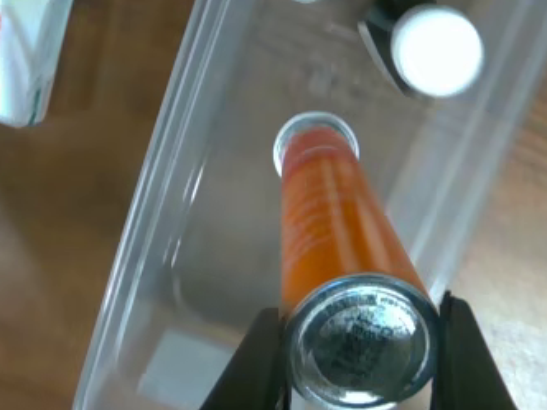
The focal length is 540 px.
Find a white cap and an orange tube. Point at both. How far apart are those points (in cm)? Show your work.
White cap: at (435, 45), depth ≈ 18.6 cm
Orange tube: at (340, 242), depth ≈ 10.0 cm
Offset across the image ≈ 6.3 cm
Depth offset = 18.6 − 10.0 = 8.6 cm
Total distance = √(offset across the image² + depth offset²) = √(6.3² + 8.6²) = 10.7 cm
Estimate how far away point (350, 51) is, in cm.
30.3
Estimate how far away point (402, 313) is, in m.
0.087
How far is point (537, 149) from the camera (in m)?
0.316
